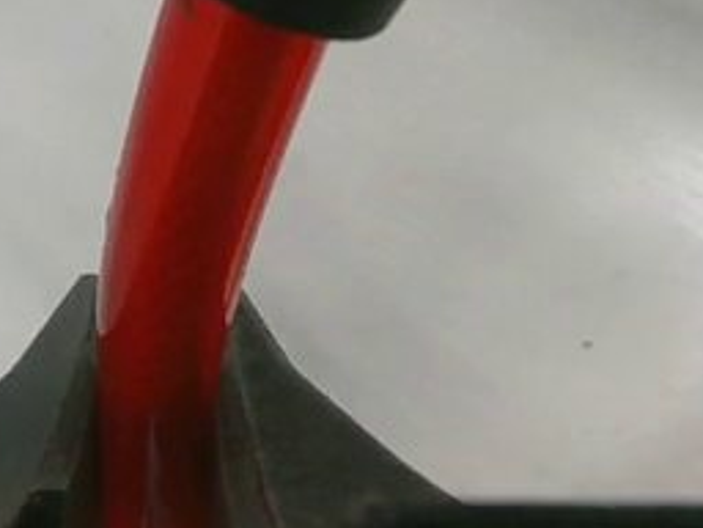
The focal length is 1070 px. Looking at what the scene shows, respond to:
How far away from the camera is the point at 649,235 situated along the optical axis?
26.0 centimetres

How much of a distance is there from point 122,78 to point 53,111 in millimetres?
24

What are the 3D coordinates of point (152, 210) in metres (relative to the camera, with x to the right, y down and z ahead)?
(-0.016, -0.004, 0.083)

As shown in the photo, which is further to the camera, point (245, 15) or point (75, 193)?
point (75, 193)

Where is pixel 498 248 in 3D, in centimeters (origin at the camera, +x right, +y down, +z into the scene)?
(3.5, -0.4, 26.9)

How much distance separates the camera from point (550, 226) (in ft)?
0.873

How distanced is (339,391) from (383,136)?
0.217ft

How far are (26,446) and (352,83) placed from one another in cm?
20.2

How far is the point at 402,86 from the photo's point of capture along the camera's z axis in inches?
10.84

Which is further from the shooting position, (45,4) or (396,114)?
(45,4)

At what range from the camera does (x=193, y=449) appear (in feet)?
0.347

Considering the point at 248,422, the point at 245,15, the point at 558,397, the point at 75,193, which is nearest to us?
the point at 245,15

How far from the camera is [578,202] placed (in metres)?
0.264

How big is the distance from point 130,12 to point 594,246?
5.54 inches

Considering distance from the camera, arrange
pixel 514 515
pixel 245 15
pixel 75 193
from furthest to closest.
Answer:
pixel 75 193 → pixel 245 15 → pixel 514 515

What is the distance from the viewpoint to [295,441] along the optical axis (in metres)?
0.093

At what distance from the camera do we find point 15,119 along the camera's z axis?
306 mm

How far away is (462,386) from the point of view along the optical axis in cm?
27.2

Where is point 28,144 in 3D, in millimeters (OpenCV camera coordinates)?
(-95, -35, 305)

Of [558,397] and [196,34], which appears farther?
[558,397]

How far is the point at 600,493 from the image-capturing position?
264mm

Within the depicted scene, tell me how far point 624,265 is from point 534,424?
0.043 metres

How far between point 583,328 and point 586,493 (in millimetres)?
38
